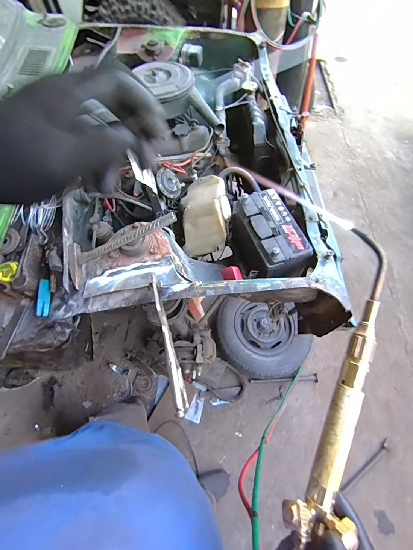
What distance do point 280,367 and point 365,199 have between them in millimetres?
1608

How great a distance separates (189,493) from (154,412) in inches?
43.67

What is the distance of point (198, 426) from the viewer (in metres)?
1.39

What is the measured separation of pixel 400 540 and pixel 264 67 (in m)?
2.24

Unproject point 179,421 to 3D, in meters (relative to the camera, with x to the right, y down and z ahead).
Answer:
(-0.135, 0.749, 1.372)

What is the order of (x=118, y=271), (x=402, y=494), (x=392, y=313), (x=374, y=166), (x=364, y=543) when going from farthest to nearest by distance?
1. (x=374, y=166)
2. (x=392, y=313)
3. (x=402, y=494)
4. (x=118, y=271)
5. (x=364, y=543)

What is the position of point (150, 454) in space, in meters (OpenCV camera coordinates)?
(-0.086, 0.277, 0.413)

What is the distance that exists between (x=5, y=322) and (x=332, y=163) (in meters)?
2.62

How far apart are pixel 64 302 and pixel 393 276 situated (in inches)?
81.39

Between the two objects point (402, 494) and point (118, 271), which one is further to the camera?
point (402, 494)

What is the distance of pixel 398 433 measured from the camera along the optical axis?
1442 mm

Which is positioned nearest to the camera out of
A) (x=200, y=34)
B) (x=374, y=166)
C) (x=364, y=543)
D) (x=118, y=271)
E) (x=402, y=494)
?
(x=364, y=543)

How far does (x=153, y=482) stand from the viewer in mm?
335

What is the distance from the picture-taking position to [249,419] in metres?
1.41

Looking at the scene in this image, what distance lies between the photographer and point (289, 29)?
5.735 ft

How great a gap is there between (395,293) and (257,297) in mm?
1559

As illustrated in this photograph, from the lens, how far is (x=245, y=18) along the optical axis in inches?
67.18

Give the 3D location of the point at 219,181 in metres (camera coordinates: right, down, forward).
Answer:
(0.042, -0.303, 0.867)

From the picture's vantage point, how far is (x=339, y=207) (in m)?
2.22

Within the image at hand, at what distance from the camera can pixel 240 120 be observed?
1.29 metres

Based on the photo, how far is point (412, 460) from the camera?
140.1 centimetres

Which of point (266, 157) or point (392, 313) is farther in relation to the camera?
point (392, 313)
